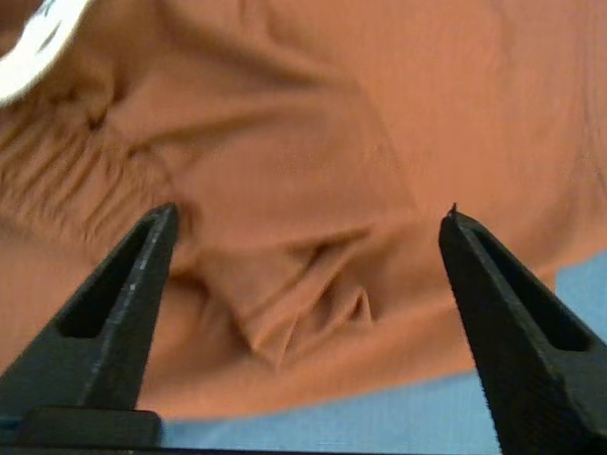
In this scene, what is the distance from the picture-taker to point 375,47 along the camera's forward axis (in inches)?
8.92

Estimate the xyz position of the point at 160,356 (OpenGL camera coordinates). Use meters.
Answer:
(-0.070, -0.063, -0.196)

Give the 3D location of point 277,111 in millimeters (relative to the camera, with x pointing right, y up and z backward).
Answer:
(-14, 58, -206)

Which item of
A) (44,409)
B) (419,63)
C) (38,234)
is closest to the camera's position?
(44,409)

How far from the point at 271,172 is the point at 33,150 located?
10.7 centimetres

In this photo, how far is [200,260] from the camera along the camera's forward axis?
0.196 m

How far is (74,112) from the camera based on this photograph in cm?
17.5

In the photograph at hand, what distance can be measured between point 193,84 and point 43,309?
0.123 metres

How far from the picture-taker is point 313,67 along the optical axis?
211mm

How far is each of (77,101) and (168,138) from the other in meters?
0.042

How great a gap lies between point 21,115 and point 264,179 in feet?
0.365

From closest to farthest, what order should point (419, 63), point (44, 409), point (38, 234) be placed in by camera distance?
1. point (44, 409)
2. point (38, 234)
3. point (419, 63)

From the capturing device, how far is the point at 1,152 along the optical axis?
0.165 metres

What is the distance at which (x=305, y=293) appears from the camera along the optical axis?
0.214 m

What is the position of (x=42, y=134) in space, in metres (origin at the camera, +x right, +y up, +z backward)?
(-0.113, 0.040, -0.170)

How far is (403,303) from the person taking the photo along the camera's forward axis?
0.239 m

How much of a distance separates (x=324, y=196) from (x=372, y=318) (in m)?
0.073

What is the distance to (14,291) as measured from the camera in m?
0.172

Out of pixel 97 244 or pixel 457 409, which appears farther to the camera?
pixel 457 409

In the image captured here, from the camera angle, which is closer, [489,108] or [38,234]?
[38,234]

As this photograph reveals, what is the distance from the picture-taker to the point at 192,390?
203 mm

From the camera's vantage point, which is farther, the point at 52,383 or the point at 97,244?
the point at 97,244

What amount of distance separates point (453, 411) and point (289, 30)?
0.256 m
